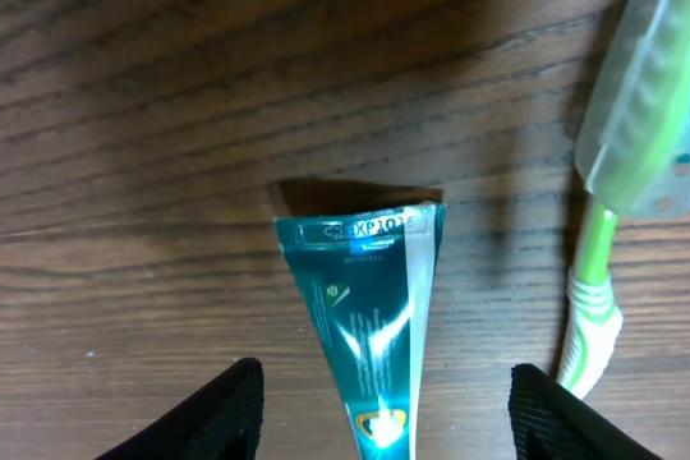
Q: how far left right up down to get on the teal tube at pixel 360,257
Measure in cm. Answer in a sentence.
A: Go 0.5 cm to the left and 3.2 cm up.
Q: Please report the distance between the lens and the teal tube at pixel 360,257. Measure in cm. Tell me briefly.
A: Roughly 8.1 cm.
